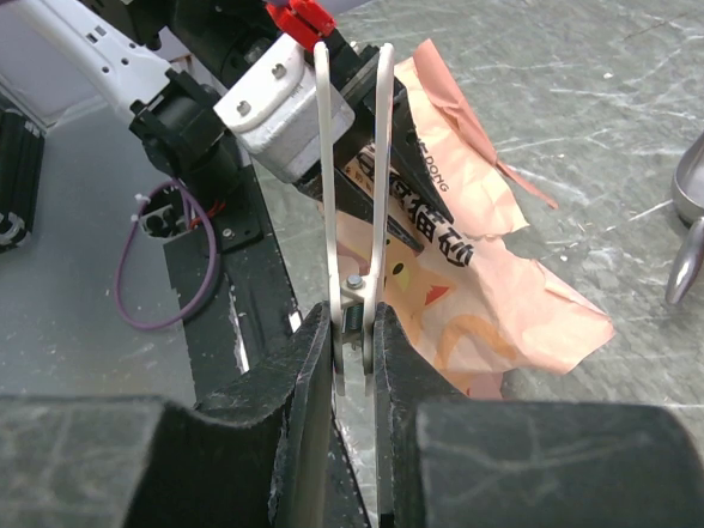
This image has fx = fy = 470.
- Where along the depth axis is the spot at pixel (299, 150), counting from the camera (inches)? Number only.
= 7.7
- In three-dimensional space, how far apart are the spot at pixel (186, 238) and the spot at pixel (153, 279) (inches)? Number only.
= 2.3
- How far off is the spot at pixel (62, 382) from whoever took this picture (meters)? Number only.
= 0.496
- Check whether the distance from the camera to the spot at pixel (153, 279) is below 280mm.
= Nope.
